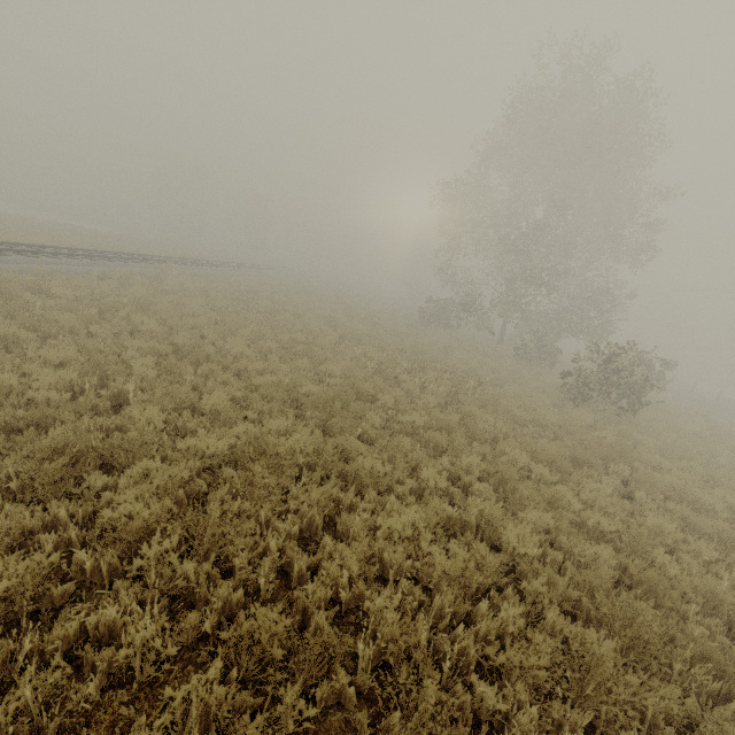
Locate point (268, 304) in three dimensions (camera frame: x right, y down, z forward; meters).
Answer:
(-5.08, -3.20, 18.80)

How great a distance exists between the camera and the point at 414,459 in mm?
7227

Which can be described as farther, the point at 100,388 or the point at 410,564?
the point at 100,388

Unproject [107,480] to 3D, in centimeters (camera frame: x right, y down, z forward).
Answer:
(-335, 145, 473)

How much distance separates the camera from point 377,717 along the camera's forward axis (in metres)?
3.14

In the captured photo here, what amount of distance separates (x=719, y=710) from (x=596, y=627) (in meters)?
1.12

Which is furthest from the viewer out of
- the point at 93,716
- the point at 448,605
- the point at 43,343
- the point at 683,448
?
the point at 683,448

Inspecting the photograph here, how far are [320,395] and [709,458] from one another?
12783 millimetres

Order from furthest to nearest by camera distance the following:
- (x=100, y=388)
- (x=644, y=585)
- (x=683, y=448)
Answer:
(x=683, y=448) → (x=100, y=388) → (x=644, y=585)

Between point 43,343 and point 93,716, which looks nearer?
point 93,716

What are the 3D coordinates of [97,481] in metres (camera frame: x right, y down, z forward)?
(-3.29, 1.39, 4.48)

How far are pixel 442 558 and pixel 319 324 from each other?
49.2 feet

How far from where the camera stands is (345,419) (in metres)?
7.94

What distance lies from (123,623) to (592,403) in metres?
17.2

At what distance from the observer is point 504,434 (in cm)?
971

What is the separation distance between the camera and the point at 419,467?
282 inches

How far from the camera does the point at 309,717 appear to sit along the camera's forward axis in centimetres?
302

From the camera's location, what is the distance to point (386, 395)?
381 inches

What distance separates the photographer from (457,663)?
147 inches

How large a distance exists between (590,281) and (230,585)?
31297mm

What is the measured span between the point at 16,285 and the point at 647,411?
24.5m

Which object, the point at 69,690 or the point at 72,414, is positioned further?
the point at 72,414

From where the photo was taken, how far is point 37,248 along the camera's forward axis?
16.9 m
